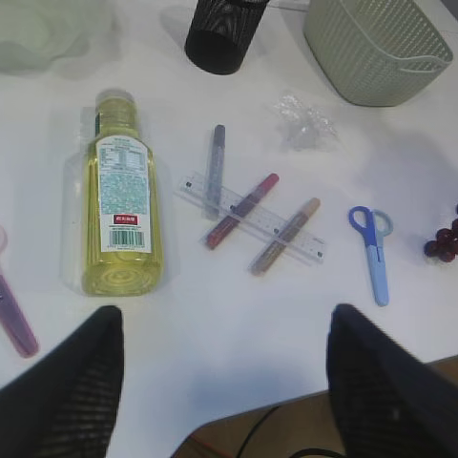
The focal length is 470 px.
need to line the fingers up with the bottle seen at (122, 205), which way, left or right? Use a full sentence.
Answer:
To reach the bottle seen at (122, 205), the hand has to go left.
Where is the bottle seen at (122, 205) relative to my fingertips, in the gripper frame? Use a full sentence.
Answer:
The gripper should go 8.0 centimetres to the left, 5.5 centimetres down and 24.9 centimetres forward.
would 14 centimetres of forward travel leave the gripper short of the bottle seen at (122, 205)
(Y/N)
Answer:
Y.
